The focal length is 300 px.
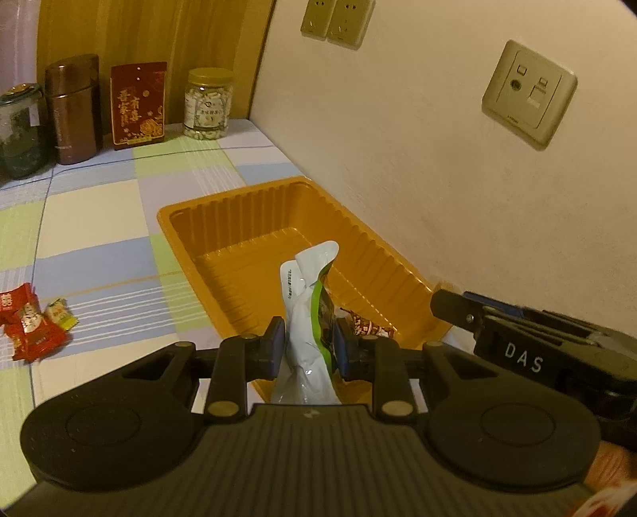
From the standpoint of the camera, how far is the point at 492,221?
0.278m

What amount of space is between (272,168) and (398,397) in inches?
20.02

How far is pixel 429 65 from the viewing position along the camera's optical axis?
0.285 metres

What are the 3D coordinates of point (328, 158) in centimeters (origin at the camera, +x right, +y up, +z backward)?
(3.1, 15.7, -48.0)

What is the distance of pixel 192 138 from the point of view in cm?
54.3

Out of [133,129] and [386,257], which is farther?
[133,129]

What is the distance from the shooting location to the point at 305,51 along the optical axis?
0.457 m

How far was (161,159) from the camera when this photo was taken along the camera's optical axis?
1.548 ft

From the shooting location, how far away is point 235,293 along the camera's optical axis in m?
0.314

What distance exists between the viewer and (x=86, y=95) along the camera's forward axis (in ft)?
1.162

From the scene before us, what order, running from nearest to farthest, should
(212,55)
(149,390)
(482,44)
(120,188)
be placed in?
(149,390)
(482,44)
(120,188)
(212,55)

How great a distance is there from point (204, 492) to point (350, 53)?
0.490 m

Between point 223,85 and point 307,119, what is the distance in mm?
181

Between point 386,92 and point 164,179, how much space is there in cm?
36.0

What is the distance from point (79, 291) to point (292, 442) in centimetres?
32.5

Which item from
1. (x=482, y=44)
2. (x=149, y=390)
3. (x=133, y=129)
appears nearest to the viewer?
(x=149, y=390)

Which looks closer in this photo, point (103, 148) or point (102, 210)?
point (102, 210)

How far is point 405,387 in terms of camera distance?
6.9 cm

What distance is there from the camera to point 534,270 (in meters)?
0.245

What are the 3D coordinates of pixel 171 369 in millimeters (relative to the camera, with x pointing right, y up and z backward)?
(-40, -34, -75)

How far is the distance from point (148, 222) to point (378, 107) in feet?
1.144

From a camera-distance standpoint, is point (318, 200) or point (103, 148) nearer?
point (318, 200)

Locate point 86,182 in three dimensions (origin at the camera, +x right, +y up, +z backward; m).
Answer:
(-0.368, 0.115, -0.382)
